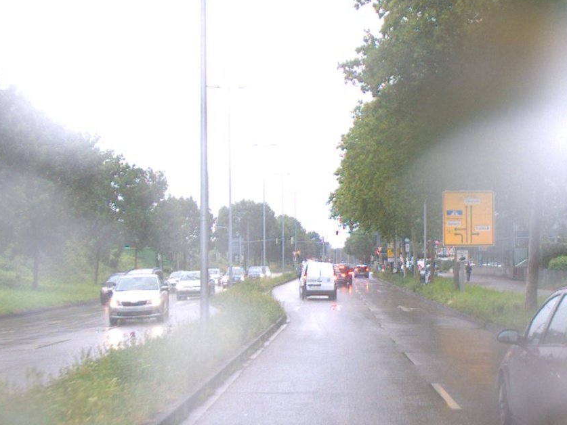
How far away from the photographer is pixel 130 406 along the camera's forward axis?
9.82 meters

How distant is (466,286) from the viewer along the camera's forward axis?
50789 mm

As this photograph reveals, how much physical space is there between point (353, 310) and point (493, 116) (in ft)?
62.4

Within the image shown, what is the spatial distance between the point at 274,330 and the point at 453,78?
453 inches

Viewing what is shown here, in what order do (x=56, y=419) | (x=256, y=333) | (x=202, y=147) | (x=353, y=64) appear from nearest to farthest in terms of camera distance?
1. (x=56, y=419)
2. (x=202, y=147)
3. (x=256, y=333)
4. (x=353, y=64)

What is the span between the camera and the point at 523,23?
18.8 metres

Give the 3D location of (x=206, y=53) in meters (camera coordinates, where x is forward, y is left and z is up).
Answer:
(21.24, 1.46, 2.88)

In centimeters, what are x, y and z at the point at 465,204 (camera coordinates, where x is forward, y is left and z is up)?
(5475, -918, 42)

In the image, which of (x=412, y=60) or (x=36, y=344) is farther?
(x=412, y=60)

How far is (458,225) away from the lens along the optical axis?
2154 inches

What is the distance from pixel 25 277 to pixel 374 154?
2271 cm

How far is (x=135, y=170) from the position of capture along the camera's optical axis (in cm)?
7646

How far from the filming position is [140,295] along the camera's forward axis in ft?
114

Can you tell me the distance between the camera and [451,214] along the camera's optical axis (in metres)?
54.8

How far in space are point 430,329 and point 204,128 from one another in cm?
3556

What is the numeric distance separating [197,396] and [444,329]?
43.5 meters

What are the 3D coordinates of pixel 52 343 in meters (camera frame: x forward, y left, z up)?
(23.71, 4.92, -2.69)

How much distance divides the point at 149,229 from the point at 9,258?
390 inches

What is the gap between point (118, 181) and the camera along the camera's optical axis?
2981 inches

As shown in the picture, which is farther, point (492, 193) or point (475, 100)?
point (492, 193)

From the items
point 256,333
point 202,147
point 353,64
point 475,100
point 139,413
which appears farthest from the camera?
point 353,64

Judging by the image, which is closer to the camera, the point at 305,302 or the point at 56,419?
the point at 56,419

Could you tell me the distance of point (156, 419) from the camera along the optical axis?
1017 cm
